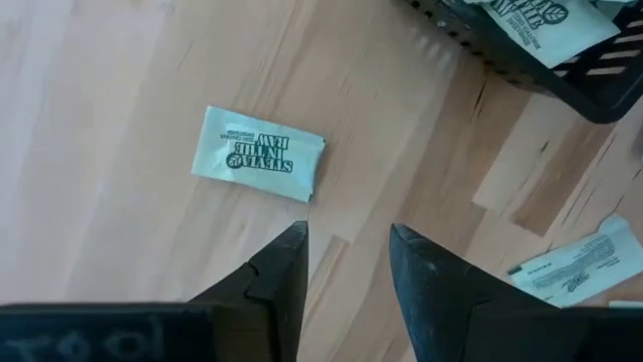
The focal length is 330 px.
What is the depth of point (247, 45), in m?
0.158
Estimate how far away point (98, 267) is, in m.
0.181
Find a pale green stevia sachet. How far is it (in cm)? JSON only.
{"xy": [257, 154], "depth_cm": 16.5}
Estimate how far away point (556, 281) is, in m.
0.173
